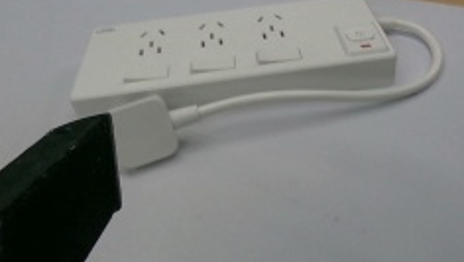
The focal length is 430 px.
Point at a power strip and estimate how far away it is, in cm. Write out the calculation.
Position in the image: (299, 46)
Opposite edges: (82, 69), (385, 39)
Size in pixels = sqrt((385 - 82)**2 + (69 - 39)**2) = 304 px
Real size ~ 20.7 cm
Depth = focal length * real size / size in pixels = 430 * 20.7 / 304 = 29.3 cm
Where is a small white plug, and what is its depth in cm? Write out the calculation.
Position in the image: (144, 129)
Opposite edges: (131, 102), (151, 160)
Size in pixels = sqrt((151 - 131)**2 + (160 - 102)**2) = 61 px
Real size ~ 3.6 cm
Depth = focal length * real size / size in pixels = 430 * 3.6 / 61 = 25.4 cm
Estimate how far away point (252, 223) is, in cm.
21.9
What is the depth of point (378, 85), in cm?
28.9
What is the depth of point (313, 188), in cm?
23.3
